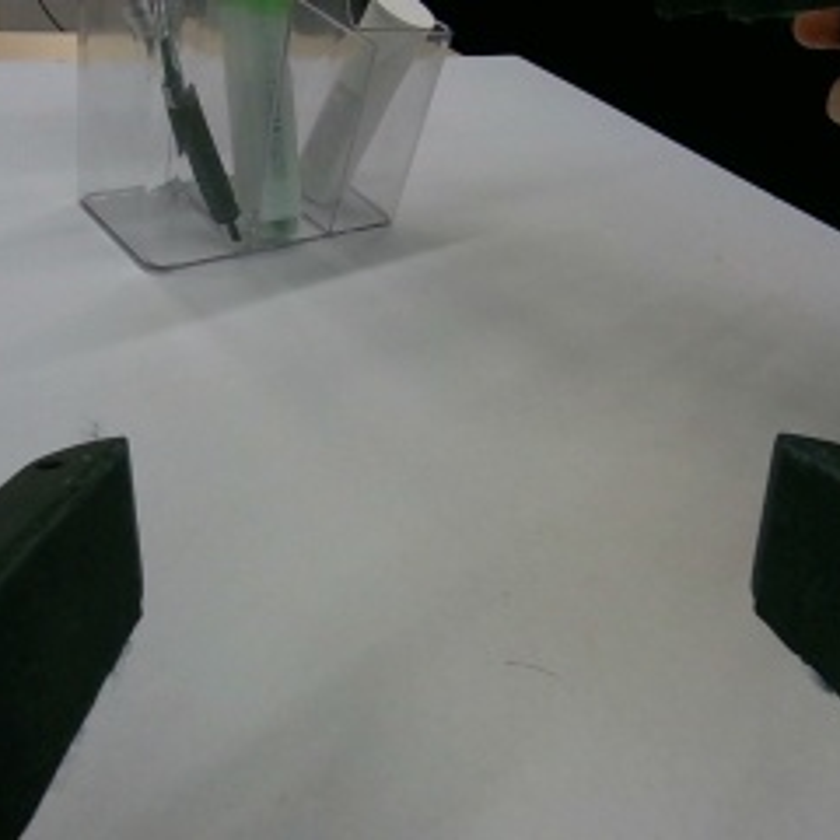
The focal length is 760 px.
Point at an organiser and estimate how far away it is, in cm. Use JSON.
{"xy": [250, 96], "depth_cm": 25.1}
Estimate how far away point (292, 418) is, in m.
0.23
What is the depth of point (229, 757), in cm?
15.4
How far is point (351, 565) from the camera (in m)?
0.20
